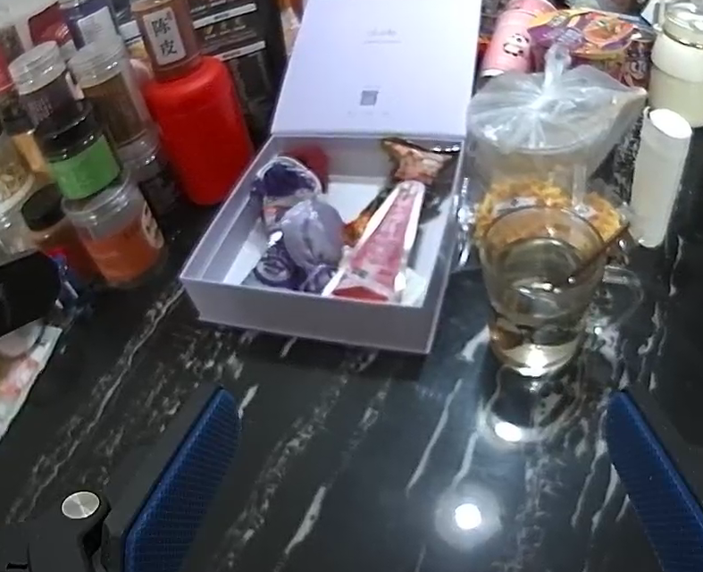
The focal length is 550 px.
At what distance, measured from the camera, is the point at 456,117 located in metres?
0.540

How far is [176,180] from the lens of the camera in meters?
0.603

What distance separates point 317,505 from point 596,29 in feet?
2.011

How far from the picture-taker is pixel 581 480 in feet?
1.142

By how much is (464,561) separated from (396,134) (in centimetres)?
41.3

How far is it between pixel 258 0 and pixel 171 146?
19.9cm

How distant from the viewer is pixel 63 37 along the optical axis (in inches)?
22.31

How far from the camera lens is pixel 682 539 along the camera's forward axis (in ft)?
0.257

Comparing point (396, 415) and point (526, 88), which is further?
point (526, 88)

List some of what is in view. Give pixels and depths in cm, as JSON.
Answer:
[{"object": "brown snack packet", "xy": [417, 160], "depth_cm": 53.3}, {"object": "spoon", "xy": [590, 268], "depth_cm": 34.7}, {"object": "open lilac box", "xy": [310, 316], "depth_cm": 45.6}, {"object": "pink tube-shaped pack", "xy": [386, 245], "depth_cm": 47.7}, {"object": "purple pouch", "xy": [310, 231], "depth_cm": 47.6}]

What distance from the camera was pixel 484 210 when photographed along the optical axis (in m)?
0.498

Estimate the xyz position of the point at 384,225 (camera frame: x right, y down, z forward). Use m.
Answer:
(0.030, -0.054, 0.495)

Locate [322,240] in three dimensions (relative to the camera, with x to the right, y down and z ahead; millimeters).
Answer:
(-25, -39, 478)

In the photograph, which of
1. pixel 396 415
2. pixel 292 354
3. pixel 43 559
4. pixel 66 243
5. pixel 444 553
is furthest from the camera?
pixel 66 243

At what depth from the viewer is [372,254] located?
1.564 feet

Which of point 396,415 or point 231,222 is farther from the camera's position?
point 231,222

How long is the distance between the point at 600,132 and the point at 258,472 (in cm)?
41.3

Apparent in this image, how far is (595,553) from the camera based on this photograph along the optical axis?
1.019 feet
